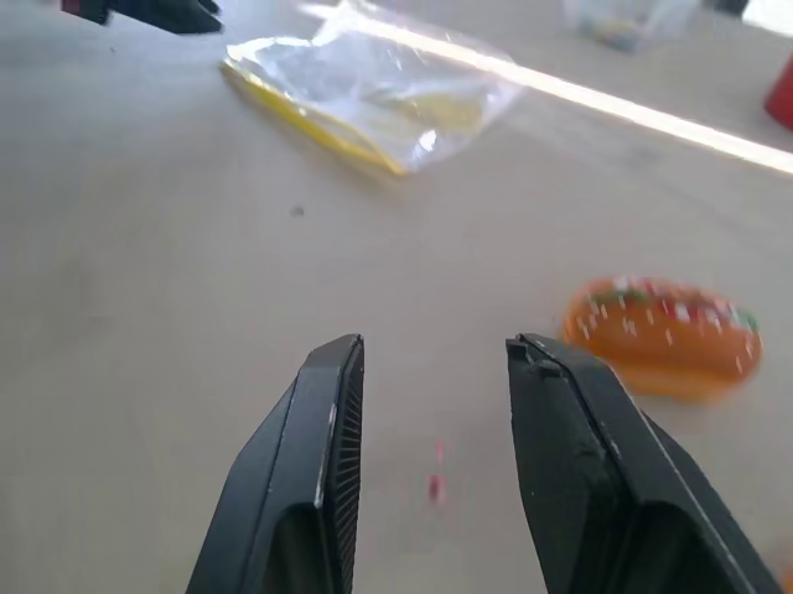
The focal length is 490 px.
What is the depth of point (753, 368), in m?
0.197
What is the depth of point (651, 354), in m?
0.196
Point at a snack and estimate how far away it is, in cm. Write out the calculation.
Location: (663, 335)
Opposite edges: (563, 326), (761, 351)
Apparent size = √((761 − 563)² + (351 − 326)²) = 200 px
True size ≈ 8.0 cm
Depth = focal length × true size ÷ apparent size = 490 × 8.0 ÷ 200 = 19.6 cm
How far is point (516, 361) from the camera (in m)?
0.091
